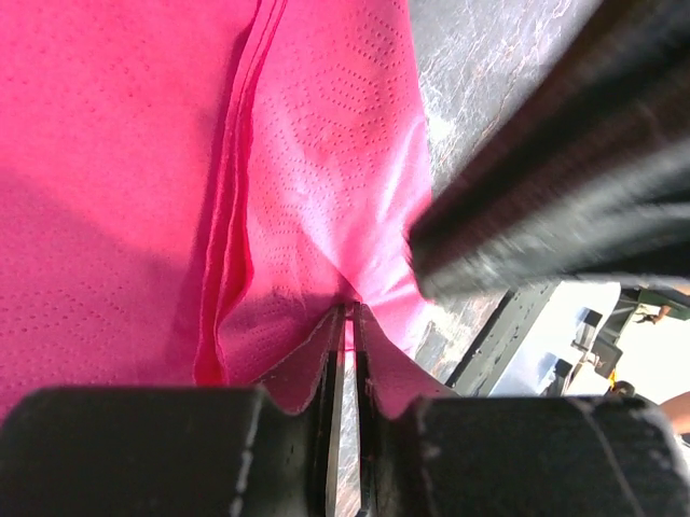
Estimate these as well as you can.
(1) depth check: the point at (497, 354) vs the point at (540, 347), which is farther
Solution: the point at (540, 347)
(2) Depth difference? the point at (570, 355) vs. the point at (78, 194).
Solution: 75.0 cm
(3) is the camera less than 20 cm away from the point at (265, 39)
Reply YES or NO.
Solution: YES
(4) At what distance from the camera does the point at (362, 304) appear?
Solution: 14.5 cm
(5) depth from camera for the point at (274, 50)
Solution: 8.7 cm
